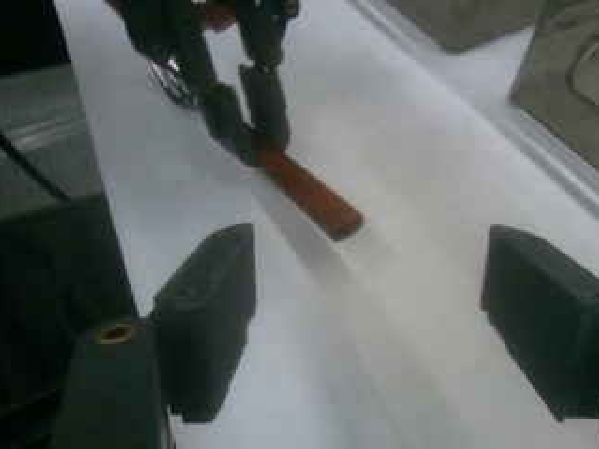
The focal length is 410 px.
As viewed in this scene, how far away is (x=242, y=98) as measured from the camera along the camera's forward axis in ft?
0.872

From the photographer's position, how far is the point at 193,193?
0.223 meters

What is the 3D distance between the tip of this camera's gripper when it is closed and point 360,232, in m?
0.091

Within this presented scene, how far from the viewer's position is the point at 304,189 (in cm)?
18.4

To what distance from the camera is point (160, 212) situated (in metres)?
0.217

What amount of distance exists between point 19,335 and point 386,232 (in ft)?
0.690

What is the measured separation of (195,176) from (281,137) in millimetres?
55

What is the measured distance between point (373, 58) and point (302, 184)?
0.147 m

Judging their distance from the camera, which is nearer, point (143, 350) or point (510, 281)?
point (143, 350)

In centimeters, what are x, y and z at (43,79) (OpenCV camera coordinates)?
(-78.5, -44.8, 131.7)

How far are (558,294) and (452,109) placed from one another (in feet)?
0.674

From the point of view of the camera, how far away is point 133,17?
157 mm

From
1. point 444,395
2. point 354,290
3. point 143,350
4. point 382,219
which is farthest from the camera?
point 382,219

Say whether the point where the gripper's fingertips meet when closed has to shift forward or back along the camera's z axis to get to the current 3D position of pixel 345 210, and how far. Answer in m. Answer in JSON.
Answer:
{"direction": "forward", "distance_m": 0.060}

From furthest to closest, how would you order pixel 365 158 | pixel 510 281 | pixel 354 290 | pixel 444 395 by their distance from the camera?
pixel 365 158 → pixel 354 290 → pixel 444 395 → pixel 510 281

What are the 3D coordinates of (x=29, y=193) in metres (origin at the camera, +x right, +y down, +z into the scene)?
(-0.675, -0.078, 1.074)

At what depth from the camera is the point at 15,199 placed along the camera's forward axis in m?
1.066

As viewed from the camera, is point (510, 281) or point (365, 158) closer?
point (510, 281)

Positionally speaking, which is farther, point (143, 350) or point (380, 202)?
point (380, 202)

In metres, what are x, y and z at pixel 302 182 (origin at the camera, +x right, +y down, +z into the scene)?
(0.002, -0.019, 0.187)

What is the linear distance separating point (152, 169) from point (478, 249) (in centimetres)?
17.9

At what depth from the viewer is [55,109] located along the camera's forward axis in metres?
1.238

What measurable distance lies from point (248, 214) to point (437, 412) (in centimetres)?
12.6

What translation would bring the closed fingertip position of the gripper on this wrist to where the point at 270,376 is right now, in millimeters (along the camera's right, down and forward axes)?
(-29, 55, 54)

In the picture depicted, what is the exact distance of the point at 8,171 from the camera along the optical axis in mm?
1124

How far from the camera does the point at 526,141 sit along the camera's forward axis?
0.757 ft

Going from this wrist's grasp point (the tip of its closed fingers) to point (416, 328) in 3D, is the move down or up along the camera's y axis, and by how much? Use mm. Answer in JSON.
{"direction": "down", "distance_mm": 38}
